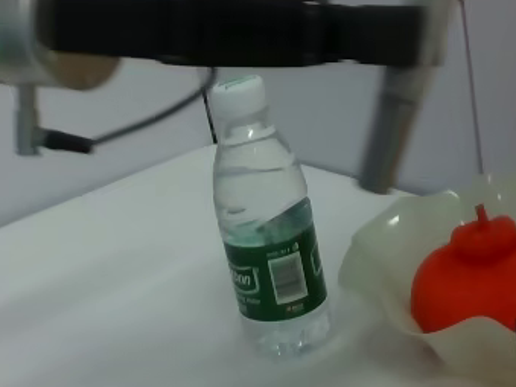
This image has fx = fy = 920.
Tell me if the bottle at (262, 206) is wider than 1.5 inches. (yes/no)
yes
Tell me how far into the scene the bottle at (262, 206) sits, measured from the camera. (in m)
0.560 meters
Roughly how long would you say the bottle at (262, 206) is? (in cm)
18.0 centimeters
